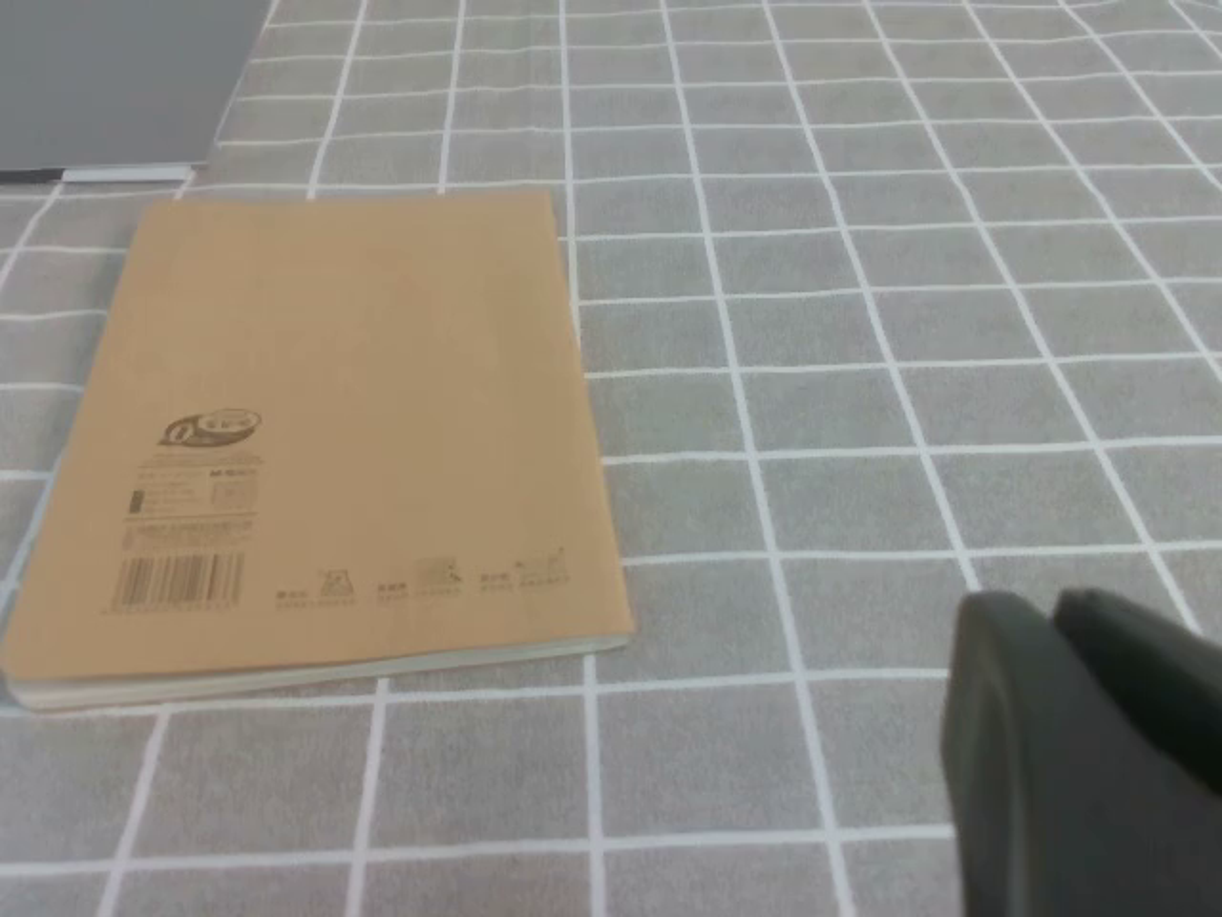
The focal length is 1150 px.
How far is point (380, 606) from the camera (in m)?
0.293
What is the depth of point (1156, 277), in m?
0.400
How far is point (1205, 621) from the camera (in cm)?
28.5
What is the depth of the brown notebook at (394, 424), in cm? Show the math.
True size ≈ 15.4 cm
Endpoints: (61, 462), (589, 403)
Size in the image = √((589 - 61)² + (462 - 403)²) = 531 px
Distance = focal length · true size / size in the image = 1150 · 15.4 / 531 = 33.4 cm
